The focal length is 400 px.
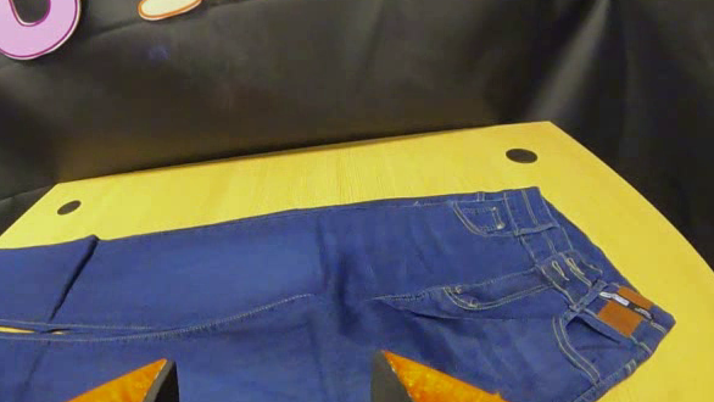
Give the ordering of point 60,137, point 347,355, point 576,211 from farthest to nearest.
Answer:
point 60,137
point 576,211
point 347,355

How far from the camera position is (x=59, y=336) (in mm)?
309

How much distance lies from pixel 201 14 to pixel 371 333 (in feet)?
1.96

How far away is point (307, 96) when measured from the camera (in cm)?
66.7

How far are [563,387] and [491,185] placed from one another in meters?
0.36

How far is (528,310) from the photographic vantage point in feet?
1.11

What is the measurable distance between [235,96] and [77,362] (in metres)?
0.54

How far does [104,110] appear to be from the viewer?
0.59 m

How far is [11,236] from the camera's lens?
1.654 feet

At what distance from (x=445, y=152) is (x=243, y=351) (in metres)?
0.50

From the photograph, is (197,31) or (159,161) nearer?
(197,31)

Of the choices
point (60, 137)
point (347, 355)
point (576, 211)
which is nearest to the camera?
point (347, 355)

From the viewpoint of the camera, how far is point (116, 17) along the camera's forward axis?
0.51 metres

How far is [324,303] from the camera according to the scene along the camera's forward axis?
366 millimetres

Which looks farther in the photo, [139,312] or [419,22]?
[419,22]

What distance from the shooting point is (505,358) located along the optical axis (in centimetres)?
29.3

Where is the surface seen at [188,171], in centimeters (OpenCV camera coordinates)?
(-31.1, -6.4, 67.4)

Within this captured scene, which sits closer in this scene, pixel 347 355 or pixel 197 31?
pixel 347 355

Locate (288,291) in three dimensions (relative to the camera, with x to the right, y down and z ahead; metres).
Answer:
(-0.067, 0.105, 0.384)

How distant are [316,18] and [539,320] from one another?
0.59 m

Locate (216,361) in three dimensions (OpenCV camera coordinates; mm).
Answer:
(-117, 162, 302)

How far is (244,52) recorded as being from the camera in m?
0.60

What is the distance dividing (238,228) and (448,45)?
0.52 m
